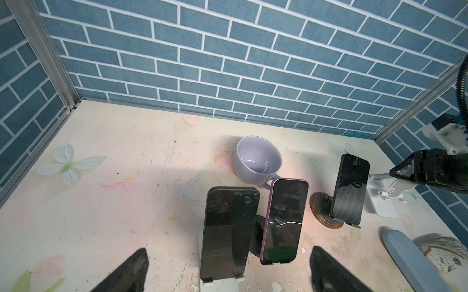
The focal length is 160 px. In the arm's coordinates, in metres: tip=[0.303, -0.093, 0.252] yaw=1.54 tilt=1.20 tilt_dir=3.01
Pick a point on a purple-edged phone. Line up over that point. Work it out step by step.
Purple-edged phone: pixel (288, 192)
Where the gripper would land: below the picture
Error right in the picture ≈ 0.139 m
Error up in the picture ≈ 0.121 m
Picture right, in the arm's axes = (cos(yaw), sin(yaw)) = (cos(1.54), sin(1.54)) = (0.031, 1.000)
Picture up, in the arm's axes = (-sin(yaw), cos(yaw)) = (-1.000, 0.031)
Move = error right × picture right + error up × picture up = 0.139 × (0.031, 1.000) + 0.121 × (-1.000, 0.031) = (-0.117, 0.143) m
Goal = tip + move = (0.303, -0.093) + (-0.117, 0.143) = (0.186, 0.050) m
Distance to move = √((-0.117)² + 0.143²) = 0.185 m
Lined up before moving (within 0.02 m)? 0.185 ≥ 0.02, so no
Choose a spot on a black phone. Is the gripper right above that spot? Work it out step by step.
Black phone: pixel (231, 202)
Where the gripper would land: below the picture
Error right in the picture ≈ 0.029 m
Error up in the picture ≈ 0.078 m
Picture right, in the arm's axes = (cos(yaw), sin(yaw)) = (cos(1.54), sin(1.54)) = (0.031, 1.000)
Picture up, in the arm's axes = (-sin(yaw), cos(yaw)) = (-1.000, 0.031)
Move = error right × picture right + error up × picture up = 0.029 × (0.031, 1.000) + 0.078 × (-1.000, 0.031) = (-0.077, 0.031) m
Goal = tip + move = (0.303, -0.093) + (-0.077, 0.031) = (0.226, -0.062) m
Distance to move = √((-0.077)² + 0.031²) = 0.083 m
Lined up (within 0.02 m)? 0.083 ≥ 0.02, so no
